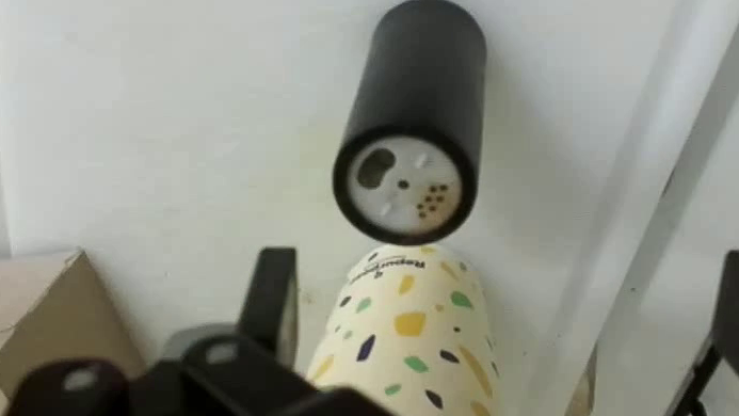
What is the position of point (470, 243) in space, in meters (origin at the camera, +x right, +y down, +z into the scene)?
(0.041, 0.014, 0.320)

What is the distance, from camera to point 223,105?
29.9cm

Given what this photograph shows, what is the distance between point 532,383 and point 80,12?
0.247m

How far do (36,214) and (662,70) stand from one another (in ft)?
0.864

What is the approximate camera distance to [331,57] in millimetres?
283

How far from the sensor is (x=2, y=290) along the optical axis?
1.084 feet

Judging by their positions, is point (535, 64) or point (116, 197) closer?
point (535, 64)

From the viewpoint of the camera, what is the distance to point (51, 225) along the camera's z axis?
345 mm

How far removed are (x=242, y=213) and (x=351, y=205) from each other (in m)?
0.127

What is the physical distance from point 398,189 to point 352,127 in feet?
0.066

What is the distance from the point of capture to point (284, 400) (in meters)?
0.099

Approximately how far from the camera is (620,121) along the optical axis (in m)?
0.284

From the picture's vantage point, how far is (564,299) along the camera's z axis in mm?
330

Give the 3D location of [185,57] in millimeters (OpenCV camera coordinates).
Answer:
(-69, -57, 291)

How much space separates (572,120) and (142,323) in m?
0.217

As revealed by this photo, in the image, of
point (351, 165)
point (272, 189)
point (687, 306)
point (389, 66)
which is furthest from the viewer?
point (687, 306)

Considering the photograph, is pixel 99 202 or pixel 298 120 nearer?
pixel 298 120

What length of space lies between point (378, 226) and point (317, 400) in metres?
0.116

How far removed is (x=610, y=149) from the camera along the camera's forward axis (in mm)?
290

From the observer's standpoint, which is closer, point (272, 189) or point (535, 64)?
point (535, 64)

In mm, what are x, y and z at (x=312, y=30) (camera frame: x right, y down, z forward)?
(-20, -64, 278)

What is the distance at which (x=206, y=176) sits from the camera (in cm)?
31.8

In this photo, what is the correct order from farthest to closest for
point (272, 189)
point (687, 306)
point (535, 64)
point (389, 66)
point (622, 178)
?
point (687, 306), point (272, 189), point (622, 178), point (535, 64), point (389, 66)
